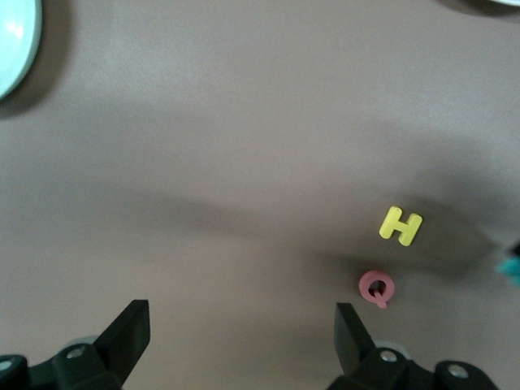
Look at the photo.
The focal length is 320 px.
How far in front of the end effector tip, along its axis, is the plate at x=20, y=15? (Unit: centimeters) No need to be exact. Reply in plain English.
Close to 13 centimetres.
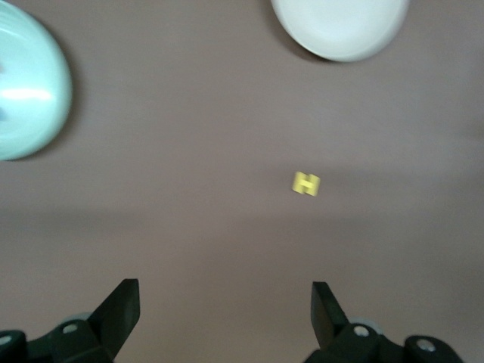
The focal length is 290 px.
How far in front of the end effector tip, along its axis, is the plate at x=35, y=86? (Unit: centimeters) No need to be exact. Reply in plain English.
Close to 24 centimetres.
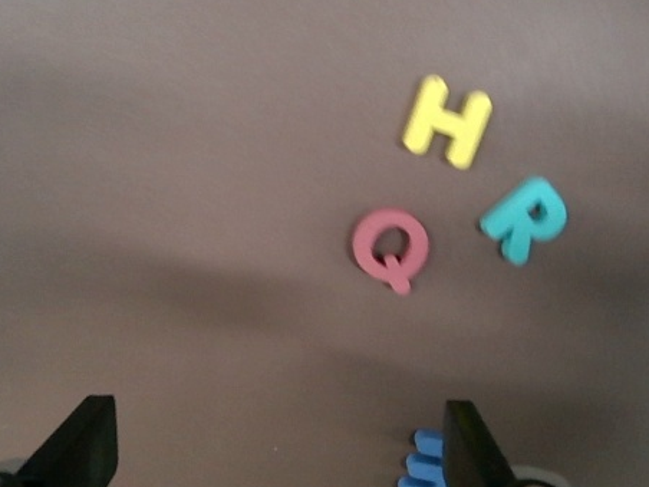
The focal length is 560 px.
How far in front of the end effector tip, along its axis, is the teal letter at x=530, y=213? (Unit: centimeters) No need to be exact. Reply in plain English.
Close to 9 centimetres.
